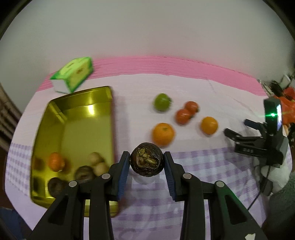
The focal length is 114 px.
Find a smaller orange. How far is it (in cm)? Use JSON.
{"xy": [209, 125], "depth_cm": 20.5}
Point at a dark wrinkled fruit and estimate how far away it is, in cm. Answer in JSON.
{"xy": [147, 162], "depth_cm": 10.4}
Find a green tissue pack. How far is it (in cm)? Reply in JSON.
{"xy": [73, 75], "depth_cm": 26.7}
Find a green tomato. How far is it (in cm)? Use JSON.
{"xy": [161, 102], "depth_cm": 23.4}
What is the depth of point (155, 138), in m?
0.20
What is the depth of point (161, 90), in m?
0.29
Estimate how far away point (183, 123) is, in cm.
22.5
